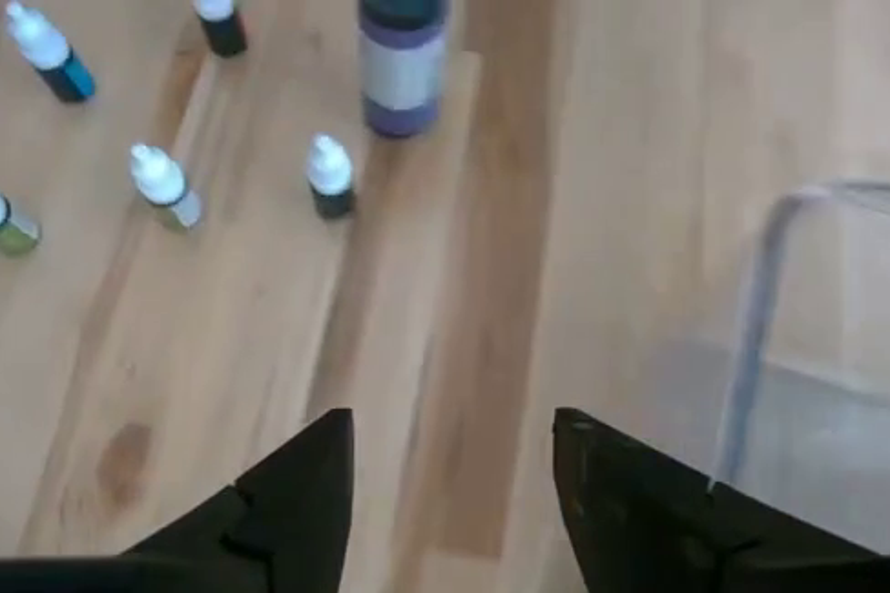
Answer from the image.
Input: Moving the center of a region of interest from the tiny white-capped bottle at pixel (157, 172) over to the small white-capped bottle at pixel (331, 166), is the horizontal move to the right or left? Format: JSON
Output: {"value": "right"}
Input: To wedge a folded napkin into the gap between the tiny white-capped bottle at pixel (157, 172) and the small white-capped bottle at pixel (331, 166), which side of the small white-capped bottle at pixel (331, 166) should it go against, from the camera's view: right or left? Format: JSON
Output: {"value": "left"}
